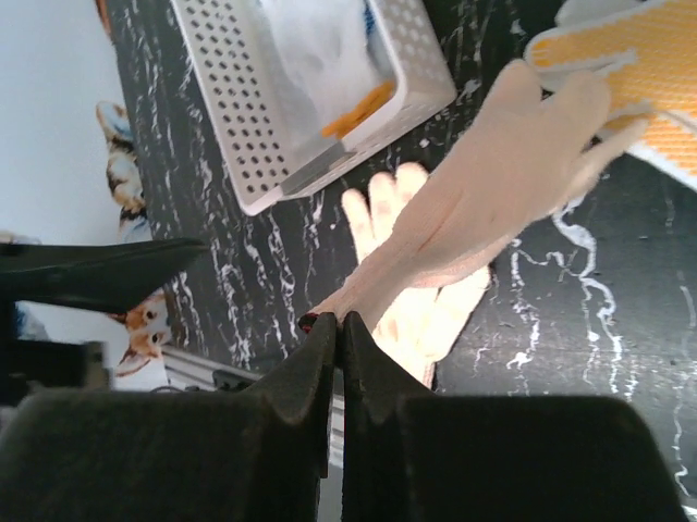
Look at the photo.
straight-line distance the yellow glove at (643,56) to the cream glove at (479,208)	153 mm
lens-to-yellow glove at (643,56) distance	224 mm
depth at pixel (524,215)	173 mm
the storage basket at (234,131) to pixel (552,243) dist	302 mm
